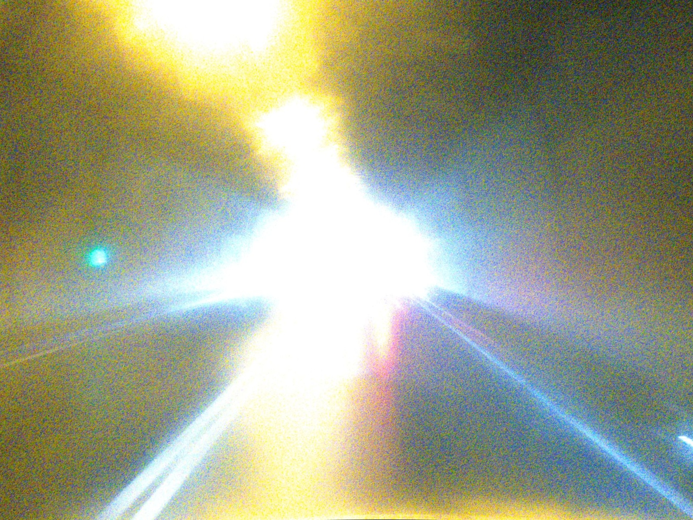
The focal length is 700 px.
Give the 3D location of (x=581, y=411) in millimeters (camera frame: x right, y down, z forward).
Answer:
(2359, 1444, 6909)

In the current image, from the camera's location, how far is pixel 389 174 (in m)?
32.2

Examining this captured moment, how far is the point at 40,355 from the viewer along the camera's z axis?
1105cm

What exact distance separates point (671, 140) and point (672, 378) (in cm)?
285

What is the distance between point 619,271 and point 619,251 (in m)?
0.32

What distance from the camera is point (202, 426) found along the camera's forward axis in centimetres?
639

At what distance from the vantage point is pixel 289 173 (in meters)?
32.2

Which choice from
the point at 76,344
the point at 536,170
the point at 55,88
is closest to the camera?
the point at 76,344

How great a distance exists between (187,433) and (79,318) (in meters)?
10.7

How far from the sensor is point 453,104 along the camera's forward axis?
16.8 meters

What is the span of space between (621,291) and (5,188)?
36.1 feet

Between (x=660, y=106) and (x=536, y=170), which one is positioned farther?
(x=536, y=170)

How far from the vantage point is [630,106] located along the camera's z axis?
9.44m

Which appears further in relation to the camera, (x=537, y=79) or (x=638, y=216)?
(x=537, y=79)

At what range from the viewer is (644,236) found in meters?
9.53

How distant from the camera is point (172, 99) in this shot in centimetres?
1617

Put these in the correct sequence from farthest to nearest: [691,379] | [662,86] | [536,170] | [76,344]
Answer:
[536,170] > [76,344] > [662,86] > [691,379]

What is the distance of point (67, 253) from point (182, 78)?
15.8 ft

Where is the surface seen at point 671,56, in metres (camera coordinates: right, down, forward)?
(3.82, -2.28, 8.02)

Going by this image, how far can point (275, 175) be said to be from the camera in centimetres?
3224

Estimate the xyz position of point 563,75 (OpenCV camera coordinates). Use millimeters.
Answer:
(3609, -2923, 11438)

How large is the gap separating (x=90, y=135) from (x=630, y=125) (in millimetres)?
11979

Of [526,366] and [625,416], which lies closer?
[625,416]
